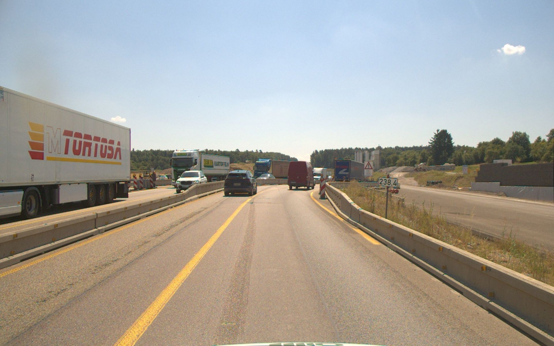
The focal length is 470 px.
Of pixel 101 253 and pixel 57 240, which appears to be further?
pixel 57 240

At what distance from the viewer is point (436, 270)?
723cm

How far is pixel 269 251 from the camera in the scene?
358 inches

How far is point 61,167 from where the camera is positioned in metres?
18.2

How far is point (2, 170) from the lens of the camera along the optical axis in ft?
47.3

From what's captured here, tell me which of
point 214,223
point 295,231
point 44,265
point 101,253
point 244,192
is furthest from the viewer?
point 244,192

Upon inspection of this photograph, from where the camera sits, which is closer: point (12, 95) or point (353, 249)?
point (353, 249)

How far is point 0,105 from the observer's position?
1441 centimetres

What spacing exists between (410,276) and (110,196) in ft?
67.0

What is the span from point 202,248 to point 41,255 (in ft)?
9.64

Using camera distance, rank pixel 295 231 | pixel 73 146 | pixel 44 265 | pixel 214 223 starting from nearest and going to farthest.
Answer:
pixel 44 265
pixel 295 231
pixel 214 223
pixel 73 146

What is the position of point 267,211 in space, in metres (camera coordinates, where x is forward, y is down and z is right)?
(18.31, 1.53, -0.57)

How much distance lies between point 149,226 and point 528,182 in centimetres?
6623

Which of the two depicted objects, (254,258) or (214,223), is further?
(214,223)

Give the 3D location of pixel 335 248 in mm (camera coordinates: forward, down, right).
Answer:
(9495, 1524, 1101)

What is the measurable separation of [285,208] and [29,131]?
999 cm

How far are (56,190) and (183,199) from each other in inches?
239

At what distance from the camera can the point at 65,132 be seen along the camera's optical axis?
1860 centimetres

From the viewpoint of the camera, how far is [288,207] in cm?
2034

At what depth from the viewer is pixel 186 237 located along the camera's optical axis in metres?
11.0

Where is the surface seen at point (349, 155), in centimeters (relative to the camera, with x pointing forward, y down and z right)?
(7299, -216, 1060)

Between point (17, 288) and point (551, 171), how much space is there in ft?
220

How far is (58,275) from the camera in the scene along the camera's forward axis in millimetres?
6956
